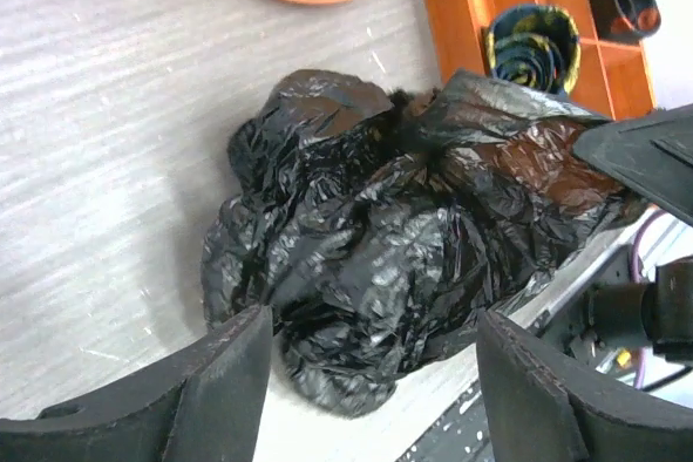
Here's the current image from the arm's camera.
> How far does the hand need to go straight ahead to be even with the bag at <401, 230>? Report lengths in inches. Answer 'skip' if you can't see it.
Close to 3.2 in.
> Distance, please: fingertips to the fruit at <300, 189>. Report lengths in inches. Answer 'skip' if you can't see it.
skip
